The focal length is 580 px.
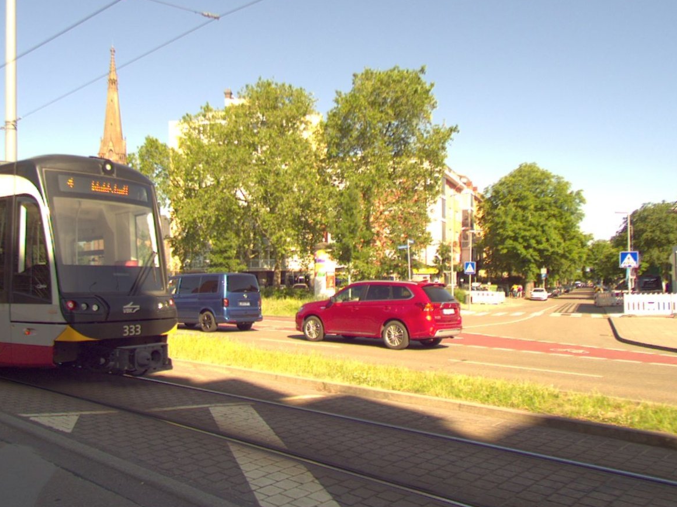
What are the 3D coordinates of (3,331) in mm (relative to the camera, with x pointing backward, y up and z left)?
(-7811, -1071, 4777)

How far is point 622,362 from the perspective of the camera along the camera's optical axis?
39.5 ft

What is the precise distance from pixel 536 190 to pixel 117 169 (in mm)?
76292

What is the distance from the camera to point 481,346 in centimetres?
1498

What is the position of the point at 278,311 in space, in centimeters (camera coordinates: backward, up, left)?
(-3071, -299, 321)

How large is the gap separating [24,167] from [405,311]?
29.6 feet

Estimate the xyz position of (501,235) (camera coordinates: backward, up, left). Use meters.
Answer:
(-74.46, 2.08, -19.73)

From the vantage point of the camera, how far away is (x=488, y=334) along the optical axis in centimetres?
1894

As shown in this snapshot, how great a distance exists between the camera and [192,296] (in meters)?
8.64

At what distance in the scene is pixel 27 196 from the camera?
7.68 metres

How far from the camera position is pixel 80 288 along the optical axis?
727cm

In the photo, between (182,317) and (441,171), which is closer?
(182,317)

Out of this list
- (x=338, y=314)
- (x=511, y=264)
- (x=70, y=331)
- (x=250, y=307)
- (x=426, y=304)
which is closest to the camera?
(x=70, y=331)

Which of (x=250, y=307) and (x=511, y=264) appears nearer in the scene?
(x=250, y=307)

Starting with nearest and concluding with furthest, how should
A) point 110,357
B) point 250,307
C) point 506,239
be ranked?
point 110,357 < point 250,307 < point 506,239

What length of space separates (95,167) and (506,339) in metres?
12.8

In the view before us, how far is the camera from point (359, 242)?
104ft

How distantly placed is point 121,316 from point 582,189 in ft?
260

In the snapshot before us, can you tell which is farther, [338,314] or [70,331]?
[338,314]

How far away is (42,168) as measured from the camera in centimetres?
758

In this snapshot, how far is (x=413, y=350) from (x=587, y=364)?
3.62 m

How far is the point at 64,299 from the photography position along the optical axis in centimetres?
720

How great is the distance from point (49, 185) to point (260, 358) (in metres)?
4.36
